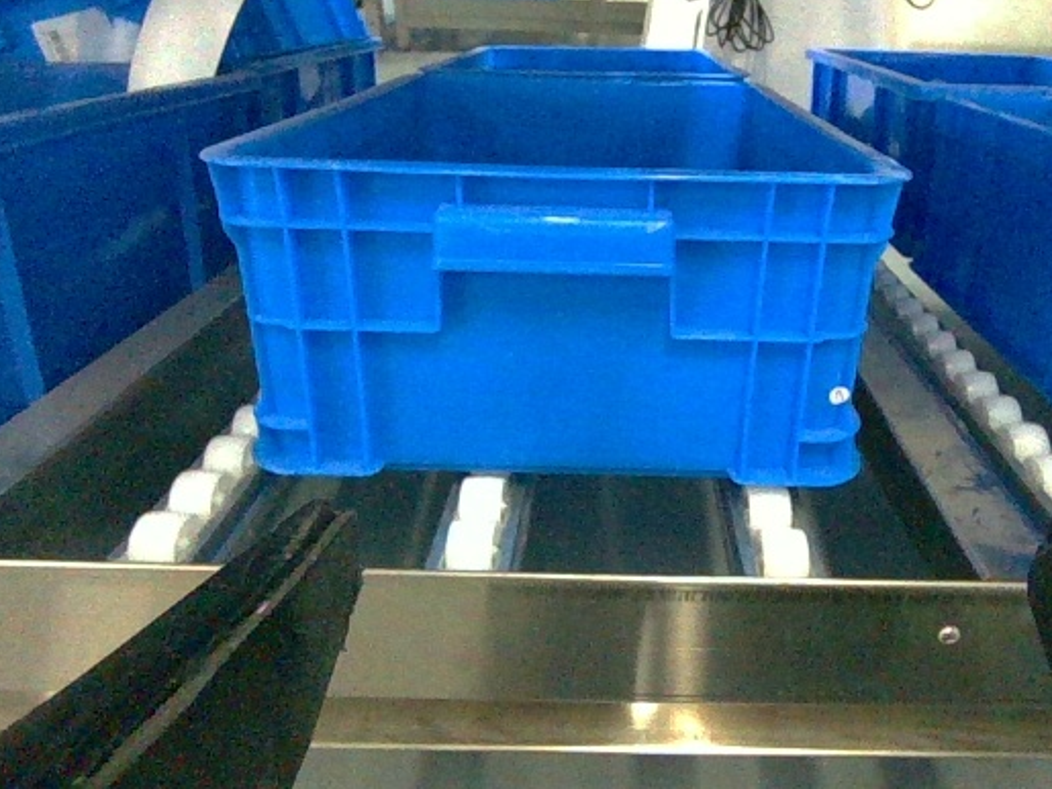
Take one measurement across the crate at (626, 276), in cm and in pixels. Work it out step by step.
Actual size: about 29.1 cm
Edges: (244, 269), (869, 281)
Size in pixels = sqrt((869 - 244)^2 + (281 - 269)^2) = 625 px
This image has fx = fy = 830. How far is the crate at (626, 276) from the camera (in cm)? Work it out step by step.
Distance = focal length * actual size / size in pixels = 830 * 29.1 / 625 = 38.6 cm
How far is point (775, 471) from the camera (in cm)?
42.3
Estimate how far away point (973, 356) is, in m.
0.652
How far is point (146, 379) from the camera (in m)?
0.495
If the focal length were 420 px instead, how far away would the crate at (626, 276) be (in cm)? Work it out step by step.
Distance = focal length * actual size / size in pixels = 420 * 29.1 / 625 = 19.6 cm
